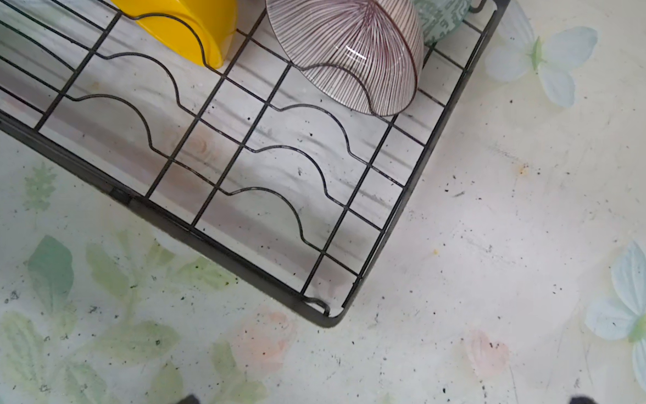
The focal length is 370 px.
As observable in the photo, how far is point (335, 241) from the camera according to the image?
0.30m

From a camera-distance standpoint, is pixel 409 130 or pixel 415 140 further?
pixel 409 130

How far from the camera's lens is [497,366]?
0.904 feet

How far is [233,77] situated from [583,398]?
306mm

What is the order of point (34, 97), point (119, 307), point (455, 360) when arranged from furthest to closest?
1. point (34, 97)
2. point (119, 307)
3. point (455, 360)

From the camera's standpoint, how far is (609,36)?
309mm

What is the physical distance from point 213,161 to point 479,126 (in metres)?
0.22

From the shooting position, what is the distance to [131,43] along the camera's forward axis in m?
0.33

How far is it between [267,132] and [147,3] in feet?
0.40

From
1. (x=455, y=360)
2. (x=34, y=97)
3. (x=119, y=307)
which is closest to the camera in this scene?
(x=455, y=360)

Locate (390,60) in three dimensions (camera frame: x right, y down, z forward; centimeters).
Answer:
(5.3, -10.0, 27.9)

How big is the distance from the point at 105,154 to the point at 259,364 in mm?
192

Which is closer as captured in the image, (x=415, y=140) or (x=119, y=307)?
(x=415, y=140)

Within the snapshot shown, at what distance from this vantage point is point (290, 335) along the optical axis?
291 mm

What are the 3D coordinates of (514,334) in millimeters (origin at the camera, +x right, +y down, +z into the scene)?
(157, 102, 278)

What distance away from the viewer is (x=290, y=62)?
294mm

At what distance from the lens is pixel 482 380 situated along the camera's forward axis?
27.5 cm

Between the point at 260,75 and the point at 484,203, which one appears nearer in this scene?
the point at 484,203

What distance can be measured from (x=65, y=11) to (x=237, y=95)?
0.15 m

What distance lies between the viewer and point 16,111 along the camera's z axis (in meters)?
0.33

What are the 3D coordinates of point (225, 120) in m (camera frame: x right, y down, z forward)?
(-0.075, -0.061, 0.315)

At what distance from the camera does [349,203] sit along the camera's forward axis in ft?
0.97

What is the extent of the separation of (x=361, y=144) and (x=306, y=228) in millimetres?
78
